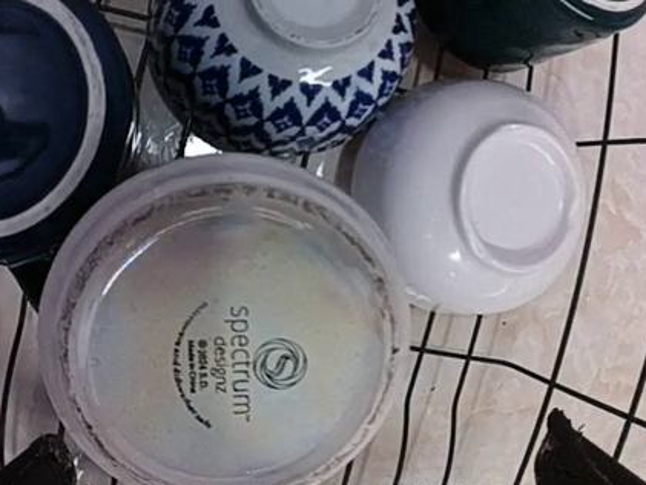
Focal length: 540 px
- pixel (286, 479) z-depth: 12.2 cm
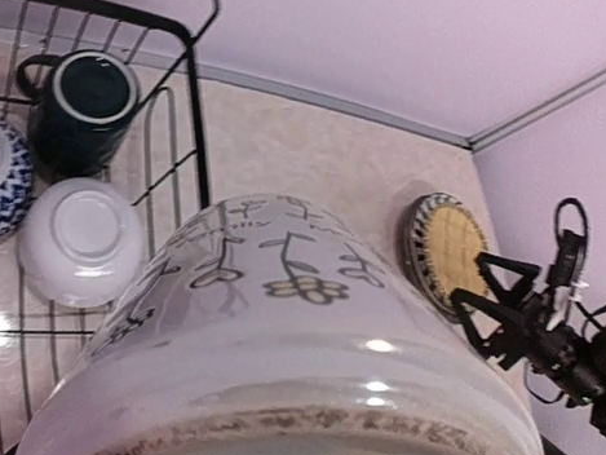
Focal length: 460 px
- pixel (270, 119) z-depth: 59.4 cm
